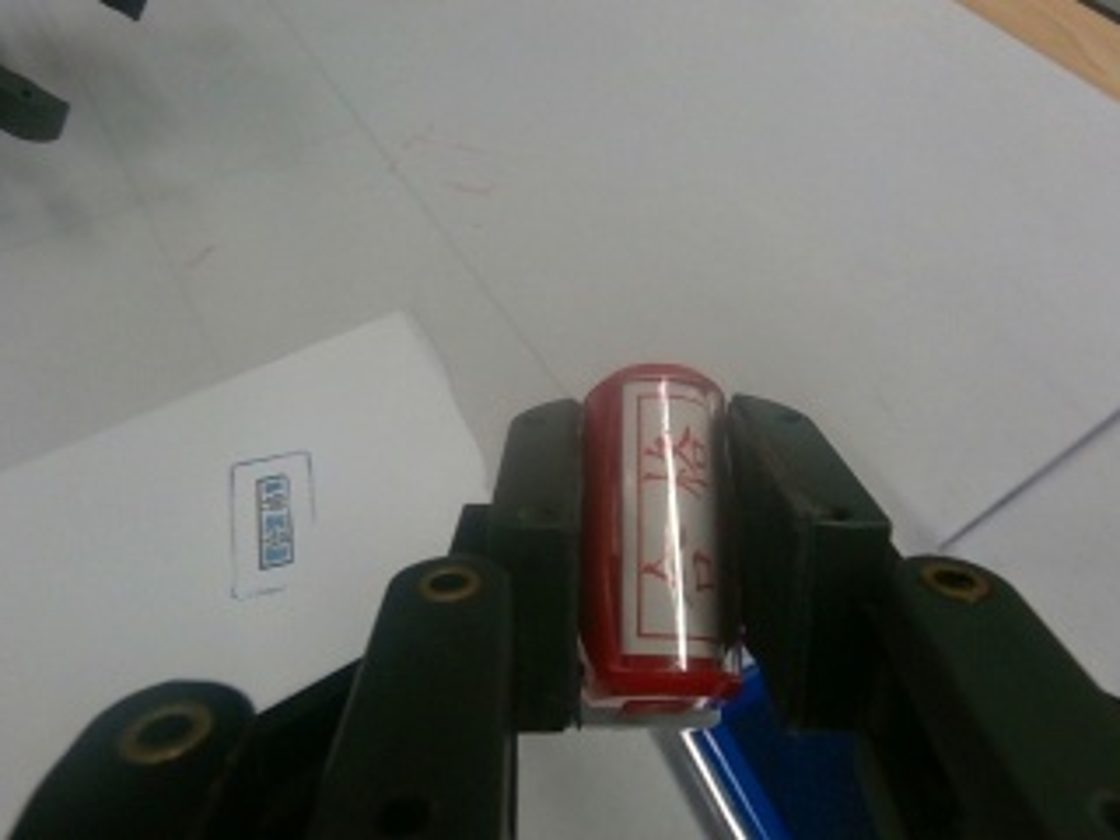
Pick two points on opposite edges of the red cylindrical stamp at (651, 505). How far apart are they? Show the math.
Real size ≈ 4.2 cm
Edge pixels: (644, 365), (662, 711)
Size in pixels = √((662 - 644)² + (711 - 365)²) = 346 px
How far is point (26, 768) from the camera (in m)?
0.183
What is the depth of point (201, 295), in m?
0.267
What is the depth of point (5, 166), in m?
0.297
